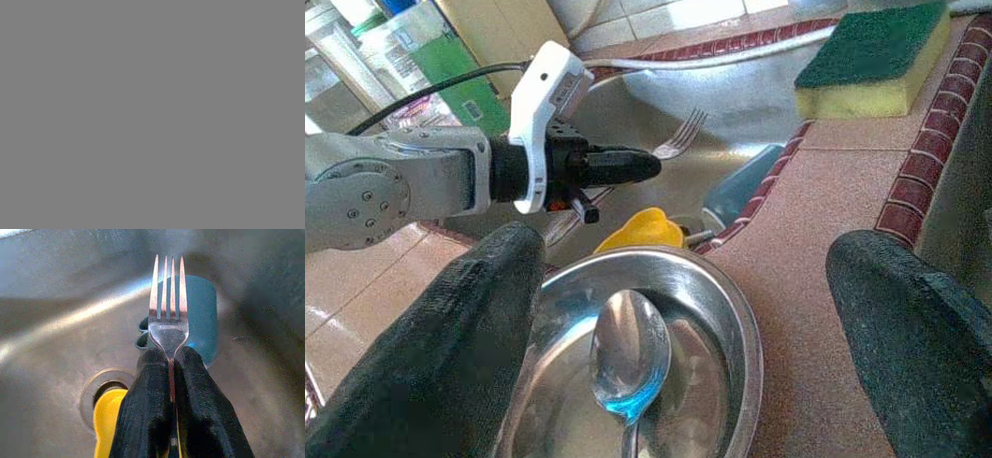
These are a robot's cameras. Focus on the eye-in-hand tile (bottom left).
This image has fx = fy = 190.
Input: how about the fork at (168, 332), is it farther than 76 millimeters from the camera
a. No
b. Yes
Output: b
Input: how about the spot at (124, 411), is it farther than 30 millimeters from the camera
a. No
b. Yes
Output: b
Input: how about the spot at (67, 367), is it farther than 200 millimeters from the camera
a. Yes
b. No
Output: a
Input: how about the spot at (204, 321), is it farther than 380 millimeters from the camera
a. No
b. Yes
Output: a
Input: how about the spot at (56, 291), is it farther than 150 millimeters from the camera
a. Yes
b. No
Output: a
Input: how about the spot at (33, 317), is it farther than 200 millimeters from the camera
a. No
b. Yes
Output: b
